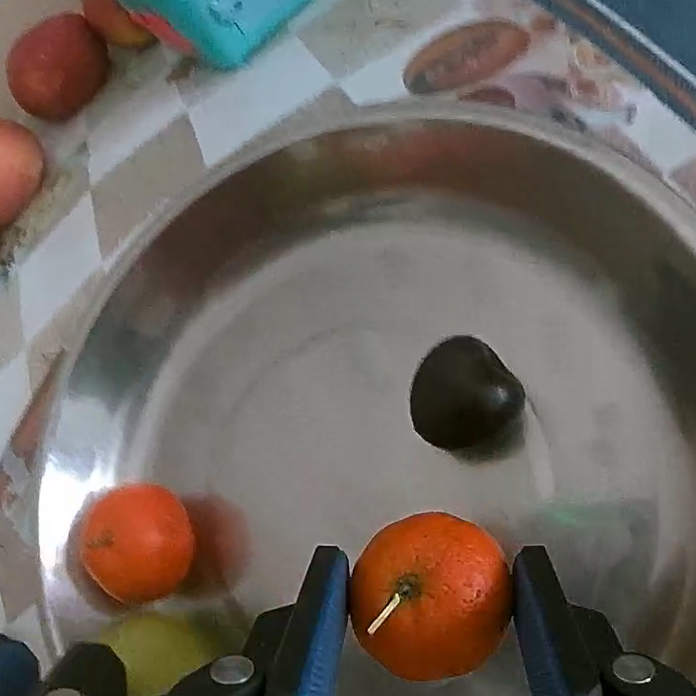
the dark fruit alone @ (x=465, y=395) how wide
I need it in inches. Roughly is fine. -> Around 1in
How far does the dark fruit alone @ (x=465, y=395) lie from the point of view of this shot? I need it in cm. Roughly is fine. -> Around 13cm
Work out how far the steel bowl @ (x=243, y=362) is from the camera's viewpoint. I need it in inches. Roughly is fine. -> Around 7in
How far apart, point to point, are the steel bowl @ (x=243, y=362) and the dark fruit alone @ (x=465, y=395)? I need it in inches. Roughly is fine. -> Around 3in
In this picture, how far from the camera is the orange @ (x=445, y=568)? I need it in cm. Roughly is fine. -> Around 11cm
